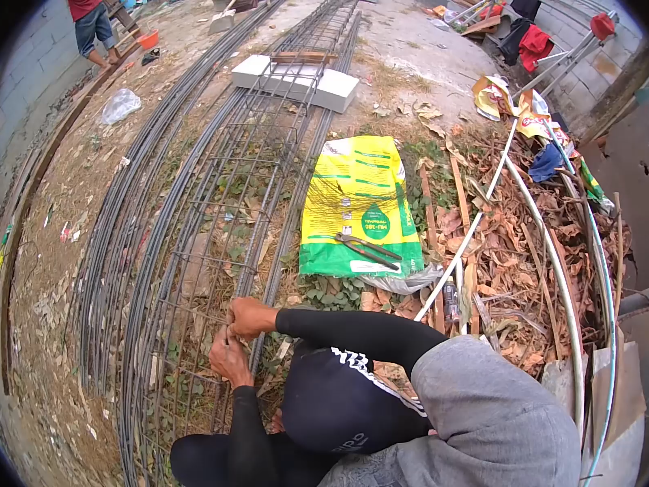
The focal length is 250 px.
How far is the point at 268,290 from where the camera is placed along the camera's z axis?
2.375 feet

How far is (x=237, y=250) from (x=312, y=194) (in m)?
0.282

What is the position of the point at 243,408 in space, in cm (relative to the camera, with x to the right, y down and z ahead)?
(-15.6, 31.0, 37.9)

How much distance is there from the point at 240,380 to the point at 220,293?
0.330 metres

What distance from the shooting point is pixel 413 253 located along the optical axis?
756 millimetres

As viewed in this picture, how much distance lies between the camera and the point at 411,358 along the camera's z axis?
338 millimetres

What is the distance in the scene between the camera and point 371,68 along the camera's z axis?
1.098m

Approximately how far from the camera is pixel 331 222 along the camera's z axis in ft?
2.483

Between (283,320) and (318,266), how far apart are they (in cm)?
31.0

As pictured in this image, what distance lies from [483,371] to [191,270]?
77.6 cm

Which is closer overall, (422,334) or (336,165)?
(422,334)

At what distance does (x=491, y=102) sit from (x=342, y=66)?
0.847 m

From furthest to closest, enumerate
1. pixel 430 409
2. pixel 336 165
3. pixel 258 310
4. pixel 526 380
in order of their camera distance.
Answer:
pixel 336 165 → pixel 258 310 → pixel 430 409 → pixel 526 380

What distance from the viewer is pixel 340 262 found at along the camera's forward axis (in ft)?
2.338

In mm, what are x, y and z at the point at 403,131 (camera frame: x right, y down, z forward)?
(329, -479, 948)

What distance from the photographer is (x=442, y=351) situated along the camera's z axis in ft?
0.885

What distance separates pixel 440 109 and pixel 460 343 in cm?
119.9

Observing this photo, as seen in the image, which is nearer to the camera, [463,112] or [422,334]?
[422,334]

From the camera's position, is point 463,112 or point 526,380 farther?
point 463,112

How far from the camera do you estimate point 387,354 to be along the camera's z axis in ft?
1.164

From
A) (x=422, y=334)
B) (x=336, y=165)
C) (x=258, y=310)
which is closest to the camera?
(x=422, y=334)

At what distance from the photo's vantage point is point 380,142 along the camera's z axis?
2.584ft

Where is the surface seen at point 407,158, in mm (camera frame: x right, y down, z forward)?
(316, -329, 883)
